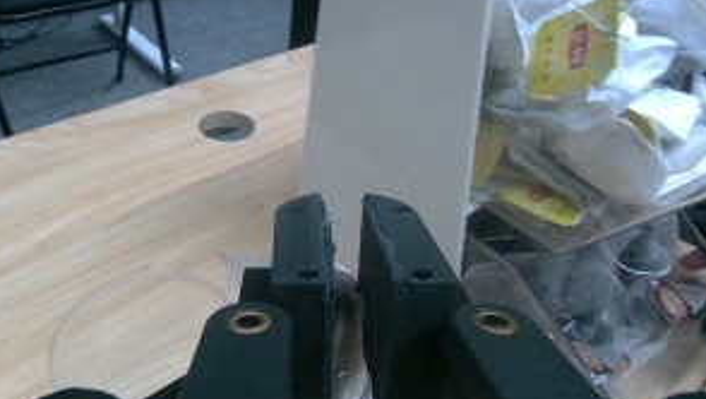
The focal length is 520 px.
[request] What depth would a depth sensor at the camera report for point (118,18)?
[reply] 1797mm
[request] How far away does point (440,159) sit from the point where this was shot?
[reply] 210mm
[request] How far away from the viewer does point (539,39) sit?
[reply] 190mm
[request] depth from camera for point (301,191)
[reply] 286mm
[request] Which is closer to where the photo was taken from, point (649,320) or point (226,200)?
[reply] Point (649,320)
